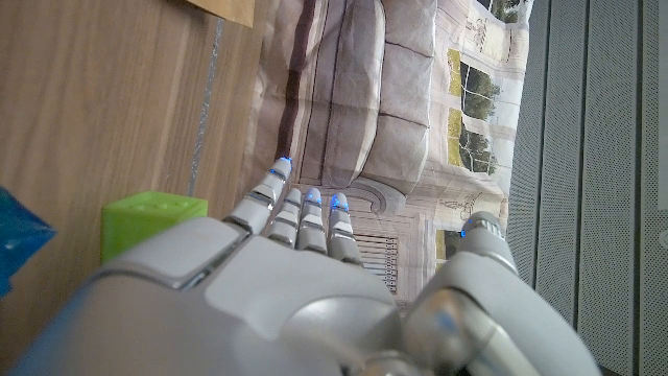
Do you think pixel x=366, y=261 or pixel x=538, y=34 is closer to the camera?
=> Pixel x=366, y=261
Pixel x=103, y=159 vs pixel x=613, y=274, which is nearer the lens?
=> Pixel x=103, y=159
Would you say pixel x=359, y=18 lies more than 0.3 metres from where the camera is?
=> Yes
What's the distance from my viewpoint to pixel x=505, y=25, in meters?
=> 0.761 metres
